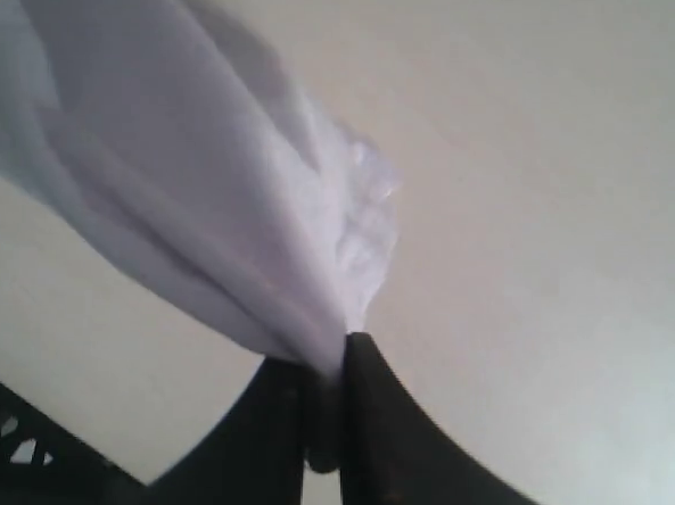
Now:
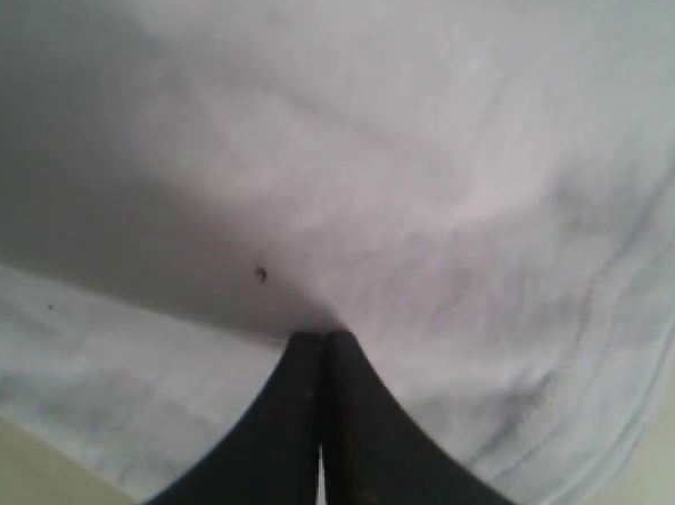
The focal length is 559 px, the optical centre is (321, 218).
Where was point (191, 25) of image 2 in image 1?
out of view
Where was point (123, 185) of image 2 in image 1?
out of view
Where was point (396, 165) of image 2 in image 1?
out of view
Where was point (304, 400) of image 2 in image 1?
on the gripper
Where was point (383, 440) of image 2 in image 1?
on the gripper
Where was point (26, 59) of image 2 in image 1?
out of view
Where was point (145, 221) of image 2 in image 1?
out of view
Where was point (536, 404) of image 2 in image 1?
[453, 83]
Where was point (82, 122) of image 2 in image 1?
out of view
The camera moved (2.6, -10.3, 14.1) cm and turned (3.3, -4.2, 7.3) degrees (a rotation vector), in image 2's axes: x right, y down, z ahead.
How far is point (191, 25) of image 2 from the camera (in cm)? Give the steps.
Match in image 1: out of view, so can't triangulate
Depth ≈ 11.1 cm
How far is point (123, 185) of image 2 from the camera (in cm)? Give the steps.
Match in image 1: out of view, so can't triangulate
Depth ≈ 11.3 cm
